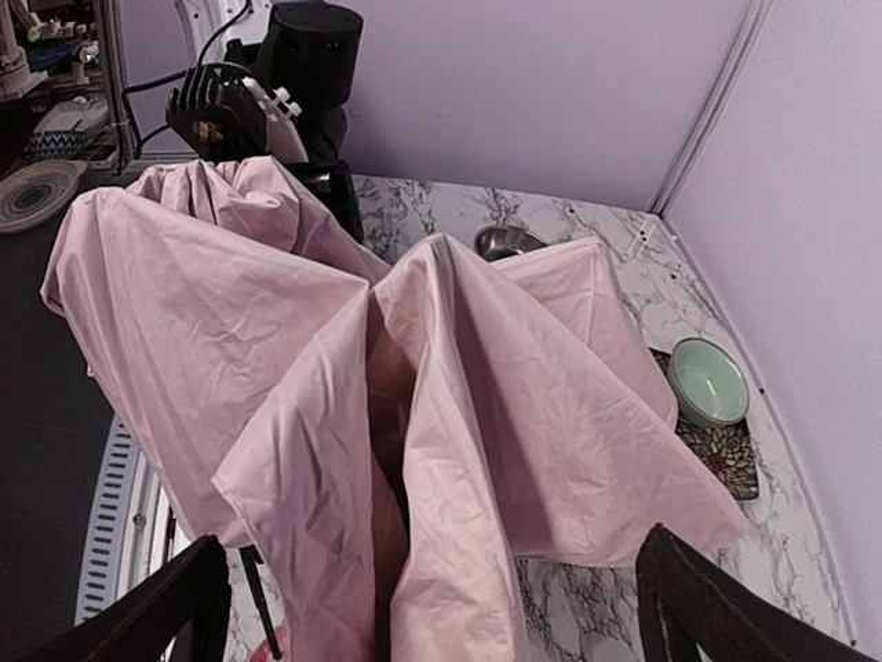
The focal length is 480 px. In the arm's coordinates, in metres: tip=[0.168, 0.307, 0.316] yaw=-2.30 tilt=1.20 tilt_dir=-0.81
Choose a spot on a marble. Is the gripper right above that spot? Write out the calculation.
Marble: at (580, 610)
Going straight down, the gripper lands at: (355, 647)
Gap right in the picture ~ 0.200 m
Gap up in the picture ~ 0.030 m
Picture right, in the arm's axes = (cos(yaw), sin(yaw)) = (cos(-2.30), sin(-2.30)) = (-0.666, -0.746)
Picture up, in the arm's axes = (-sin(yaw), cos(yaw)) = (0.746, -0.666)
Move = gap right * picture right + gap up * picture up = 0.200 * (-0.666, -0.746) + 0.030 * (0.746, -0.666) = (-0.111, -0.169) m
Goal = tip + move = (0.168, 0.307) + (-0.111, -0.169) = (0.057, 0.138) m
Length of the move = sqrt((-0.111)**2 + (-0.169)**2) = 0.202 m
Lined up (within 0.02 m)? 0.202 >= 0.02, so no
